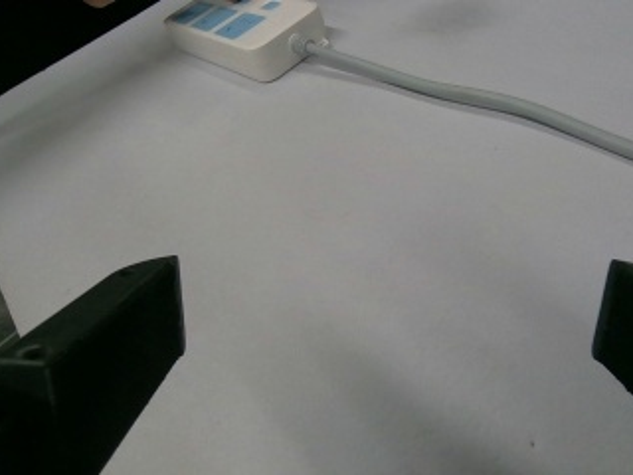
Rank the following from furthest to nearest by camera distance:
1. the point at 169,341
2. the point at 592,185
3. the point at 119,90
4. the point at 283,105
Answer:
the point at 119,90
the point at 283,105
the point at 592,185
the point at 169,341

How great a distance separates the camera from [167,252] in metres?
0.246

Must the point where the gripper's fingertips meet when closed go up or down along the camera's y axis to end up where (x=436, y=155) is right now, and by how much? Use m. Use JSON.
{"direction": "up", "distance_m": 0.050}

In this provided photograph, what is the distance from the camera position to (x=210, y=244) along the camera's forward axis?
0.240 m

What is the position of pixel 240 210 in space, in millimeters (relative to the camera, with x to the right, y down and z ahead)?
(-43, -15, 248)

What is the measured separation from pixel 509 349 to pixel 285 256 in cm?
11.1

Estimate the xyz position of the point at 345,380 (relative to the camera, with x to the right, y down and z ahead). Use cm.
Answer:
(1.1, 5.5, 16.6)

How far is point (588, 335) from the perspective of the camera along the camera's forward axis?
145 millimetres

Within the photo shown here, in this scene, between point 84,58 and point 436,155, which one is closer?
point 436,155

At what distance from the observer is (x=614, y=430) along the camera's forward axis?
0.413 feet

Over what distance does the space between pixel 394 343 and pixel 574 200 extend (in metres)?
0.100

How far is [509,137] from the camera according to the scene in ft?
0.704

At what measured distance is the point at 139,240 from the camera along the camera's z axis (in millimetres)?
261

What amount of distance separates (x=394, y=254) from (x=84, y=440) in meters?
0.149

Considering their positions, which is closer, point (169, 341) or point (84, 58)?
point (169, 341)

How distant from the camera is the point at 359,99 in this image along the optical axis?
0.278 metres

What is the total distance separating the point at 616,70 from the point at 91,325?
10.46 inches

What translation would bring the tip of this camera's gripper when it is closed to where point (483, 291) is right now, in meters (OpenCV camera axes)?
(0.051, 0.015, 0.057)

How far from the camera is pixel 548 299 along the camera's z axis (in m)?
0.157

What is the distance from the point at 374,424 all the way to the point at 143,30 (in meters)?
0.505

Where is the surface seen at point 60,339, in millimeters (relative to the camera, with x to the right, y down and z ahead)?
(-37, 15, 64)

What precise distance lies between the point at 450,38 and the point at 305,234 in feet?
0.585

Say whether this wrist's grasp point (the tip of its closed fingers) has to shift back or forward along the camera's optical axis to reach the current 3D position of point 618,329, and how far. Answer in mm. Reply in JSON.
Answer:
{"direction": "back", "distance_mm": 30}

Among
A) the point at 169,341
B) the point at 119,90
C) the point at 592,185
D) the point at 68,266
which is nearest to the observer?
the point at 169,341

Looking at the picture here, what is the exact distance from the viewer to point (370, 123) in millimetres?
258

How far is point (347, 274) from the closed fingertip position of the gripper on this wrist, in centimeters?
8.5

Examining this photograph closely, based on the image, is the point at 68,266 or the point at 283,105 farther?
the point at 283,105
